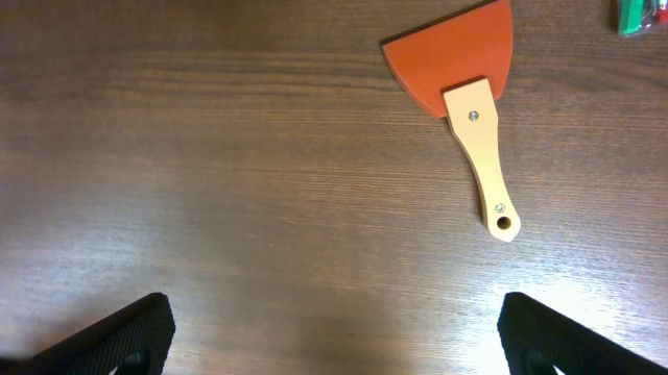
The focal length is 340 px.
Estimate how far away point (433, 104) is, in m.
0.270
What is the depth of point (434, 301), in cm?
30.6
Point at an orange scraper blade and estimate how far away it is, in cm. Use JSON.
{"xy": [457, 51], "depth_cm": 26.2}
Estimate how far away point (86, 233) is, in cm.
36.0
